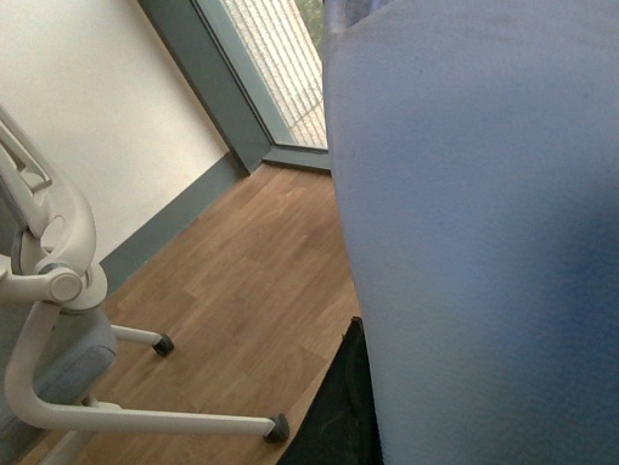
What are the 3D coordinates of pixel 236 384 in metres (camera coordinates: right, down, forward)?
(-0.149, 0.311, 1.006)

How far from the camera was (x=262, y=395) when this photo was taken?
3.122 feet

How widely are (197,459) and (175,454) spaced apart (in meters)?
0.059

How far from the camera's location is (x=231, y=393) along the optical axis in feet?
3.248

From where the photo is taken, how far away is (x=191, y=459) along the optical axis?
3.058 ft

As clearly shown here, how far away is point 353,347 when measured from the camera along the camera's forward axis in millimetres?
74

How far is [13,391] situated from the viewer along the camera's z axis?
601 millimetres

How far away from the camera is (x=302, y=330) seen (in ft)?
3.422

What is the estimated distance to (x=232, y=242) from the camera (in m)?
1.439

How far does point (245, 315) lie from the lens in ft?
3.801

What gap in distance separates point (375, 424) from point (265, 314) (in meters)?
1.082

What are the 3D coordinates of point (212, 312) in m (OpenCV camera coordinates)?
(-0.242, 0.199, 1.229)

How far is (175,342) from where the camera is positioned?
1.196 meters

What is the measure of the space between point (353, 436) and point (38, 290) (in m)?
0.597

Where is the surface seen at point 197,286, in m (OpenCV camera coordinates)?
(-0.304, 0.148, 1.345)
